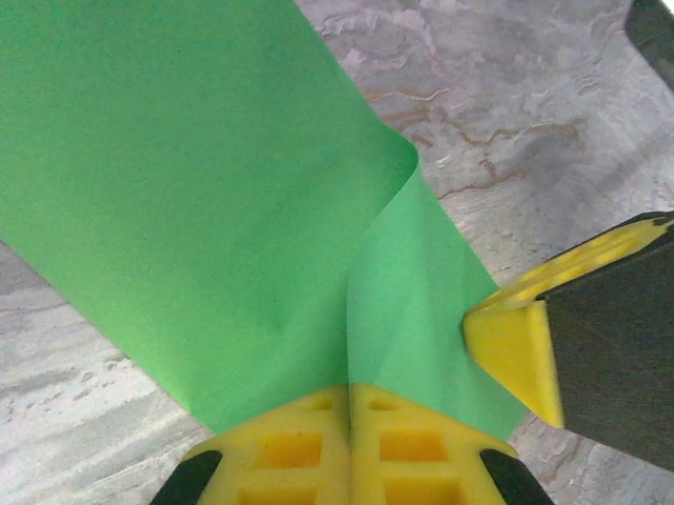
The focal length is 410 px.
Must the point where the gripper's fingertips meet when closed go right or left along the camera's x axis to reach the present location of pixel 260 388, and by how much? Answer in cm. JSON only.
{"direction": "left", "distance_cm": 2.3}

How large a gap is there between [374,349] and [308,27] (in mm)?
100

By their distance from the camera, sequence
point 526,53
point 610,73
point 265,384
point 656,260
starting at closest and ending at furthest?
point 656,260 < point 265,384 < point 526,53 < point 610,73

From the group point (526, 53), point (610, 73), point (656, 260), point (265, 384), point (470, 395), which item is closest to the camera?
point (656, 260)

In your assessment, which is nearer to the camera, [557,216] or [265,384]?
[265,384]

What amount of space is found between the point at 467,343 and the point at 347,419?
0.255 feet

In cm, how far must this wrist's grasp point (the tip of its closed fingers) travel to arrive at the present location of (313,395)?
1.3

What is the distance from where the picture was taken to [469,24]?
0.494ft

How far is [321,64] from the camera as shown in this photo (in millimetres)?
125

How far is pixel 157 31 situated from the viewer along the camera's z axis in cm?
10.5

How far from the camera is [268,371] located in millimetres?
113

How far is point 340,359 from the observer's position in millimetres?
122

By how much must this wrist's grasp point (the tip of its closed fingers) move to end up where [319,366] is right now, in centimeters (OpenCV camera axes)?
(-0.8, -0.2, 2.6)

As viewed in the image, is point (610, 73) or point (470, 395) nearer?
point (470, 395)

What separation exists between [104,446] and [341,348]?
64 millimetres

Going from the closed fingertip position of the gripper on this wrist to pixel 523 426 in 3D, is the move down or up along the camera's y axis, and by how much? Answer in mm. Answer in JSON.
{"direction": "down", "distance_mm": 30}

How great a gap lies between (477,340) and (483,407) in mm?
28

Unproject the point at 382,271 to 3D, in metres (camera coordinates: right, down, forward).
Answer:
(0.013, 0.006, 0.129)

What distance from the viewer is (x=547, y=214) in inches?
6.42

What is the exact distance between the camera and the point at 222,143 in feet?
0.365

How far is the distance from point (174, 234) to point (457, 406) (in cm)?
10.4

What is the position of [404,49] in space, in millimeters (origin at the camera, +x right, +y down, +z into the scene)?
(21, -68, 138)

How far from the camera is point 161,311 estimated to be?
0.338 ft

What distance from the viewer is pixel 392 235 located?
131mm

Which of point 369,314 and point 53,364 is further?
point 369,314

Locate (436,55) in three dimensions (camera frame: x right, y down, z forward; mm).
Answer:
(33, -69, 143)

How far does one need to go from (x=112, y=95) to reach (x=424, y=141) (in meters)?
0.093
